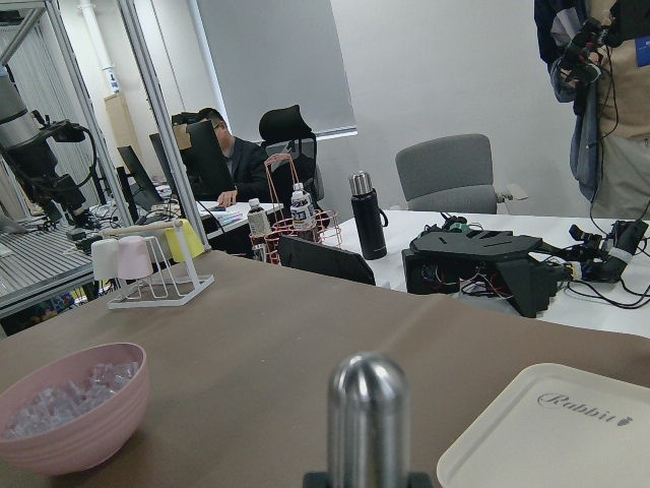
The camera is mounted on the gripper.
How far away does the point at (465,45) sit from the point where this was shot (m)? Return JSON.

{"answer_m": 2.524}

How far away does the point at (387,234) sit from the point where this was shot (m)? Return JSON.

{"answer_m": 1.482}

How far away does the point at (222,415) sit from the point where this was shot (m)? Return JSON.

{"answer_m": 0.621}

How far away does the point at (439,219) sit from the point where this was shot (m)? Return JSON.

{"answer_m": 1.510}

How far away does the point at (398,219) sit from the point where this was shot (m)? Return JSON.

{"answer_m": 1.614}

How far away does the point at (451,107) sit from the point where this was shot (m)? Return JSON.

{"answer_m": 2.715}

